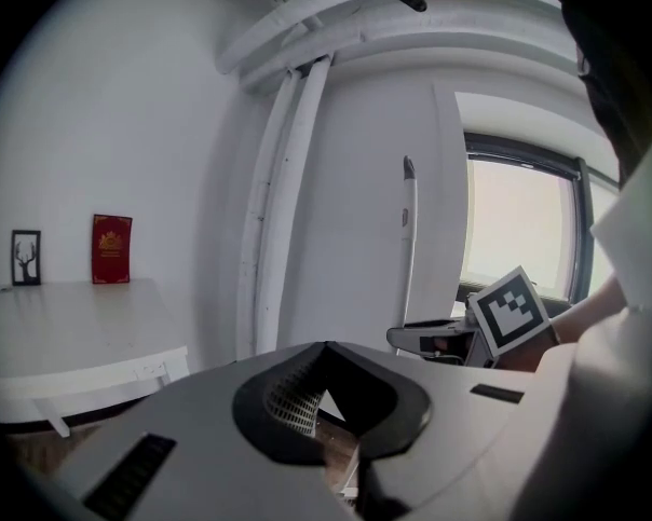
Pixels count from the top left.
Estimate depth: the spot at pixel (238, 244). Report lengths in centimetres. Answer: 91.5 centimetres
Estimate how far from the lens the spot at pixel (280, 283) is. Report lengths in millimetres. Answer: 608 millimetres
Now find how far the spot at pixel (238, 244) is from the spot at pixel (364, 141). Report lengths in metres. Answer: 0.887 metres
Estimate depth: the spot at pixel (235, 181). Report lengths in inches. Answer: 32.5 inches
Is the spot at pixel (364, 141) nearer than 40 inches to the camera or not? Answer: yes
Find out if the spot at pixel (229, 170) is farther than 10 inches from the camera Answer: yes
